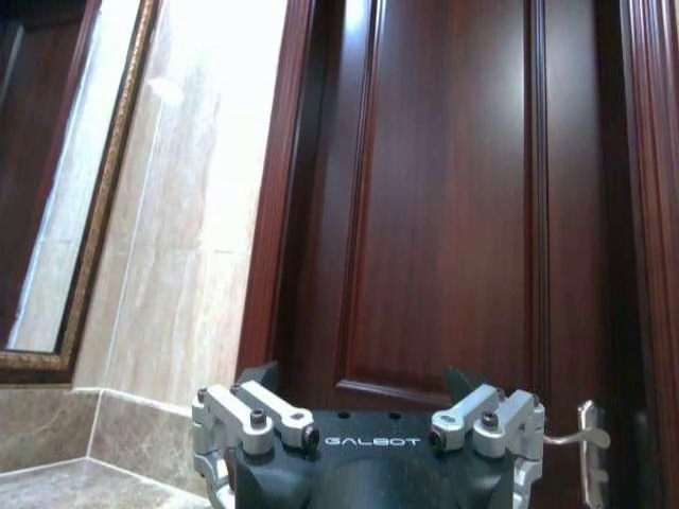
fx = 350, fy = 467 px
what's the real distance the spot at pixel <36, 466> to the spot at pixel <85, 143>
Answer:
~766 millimeters
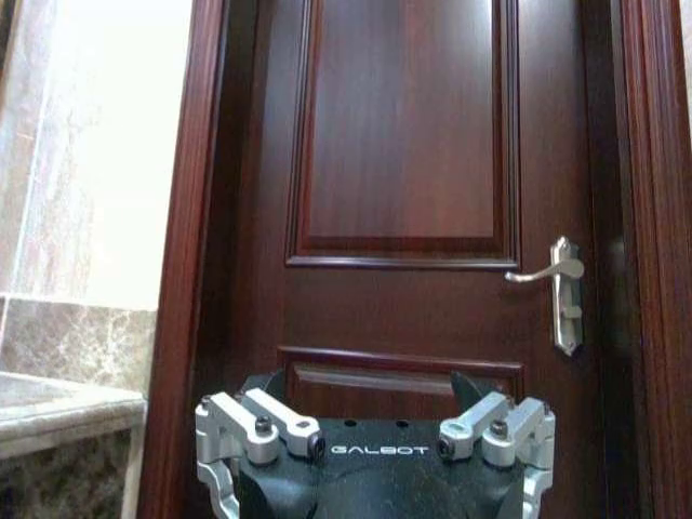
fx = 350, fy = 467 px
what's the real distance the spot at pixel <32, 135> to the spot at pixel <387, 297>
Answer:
~841 millimeters
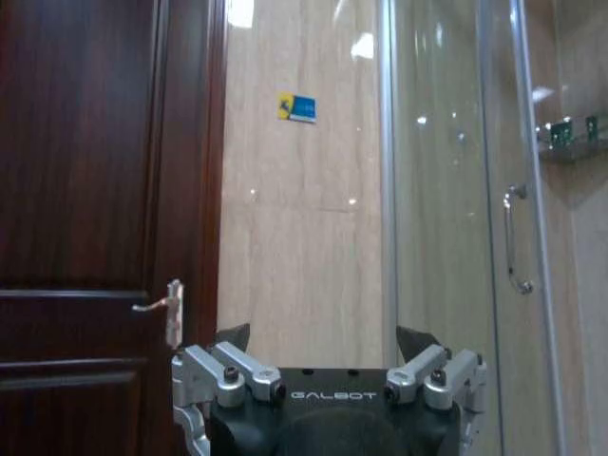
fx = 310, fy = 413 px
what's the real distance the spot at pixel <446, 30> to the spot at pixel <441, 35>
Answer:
~32 millimeters
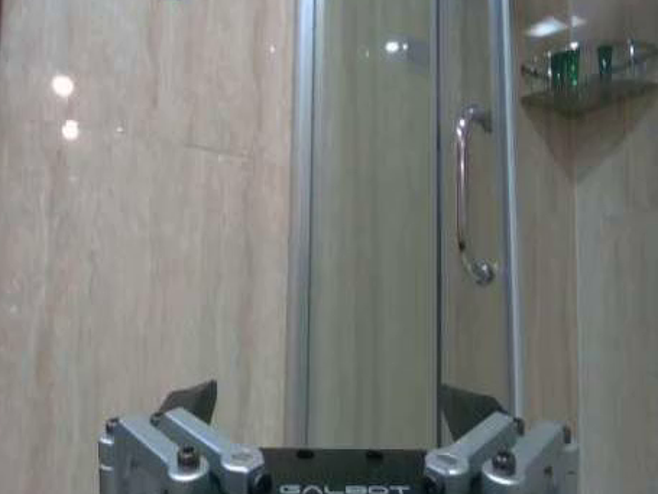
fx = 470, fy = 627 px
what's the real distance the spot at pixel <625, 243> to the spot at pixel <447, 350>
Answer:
~890 millimeters
